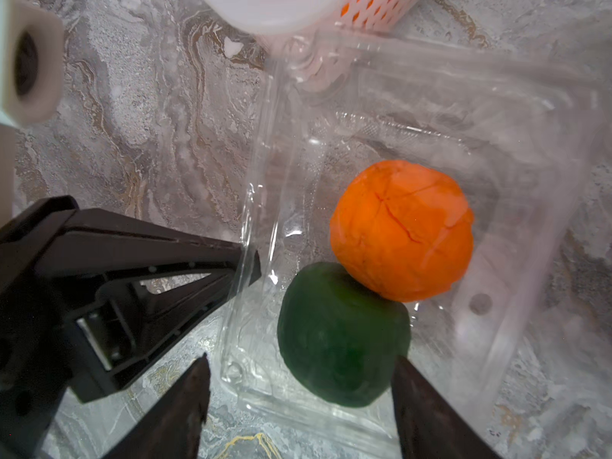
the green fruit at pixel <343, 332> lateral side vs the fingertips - right
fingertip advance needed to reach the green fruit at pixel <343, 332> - 2.4 cm
